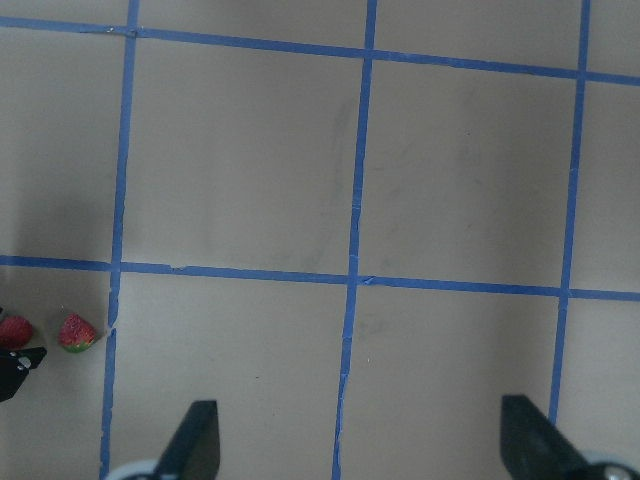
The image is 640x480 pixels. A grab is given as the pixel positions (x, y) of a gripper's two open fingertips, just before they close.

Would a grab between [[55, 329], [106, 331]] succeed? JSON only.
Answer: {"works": true}

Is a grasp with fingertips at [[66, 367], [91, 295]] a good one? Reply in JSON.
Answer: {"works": true}

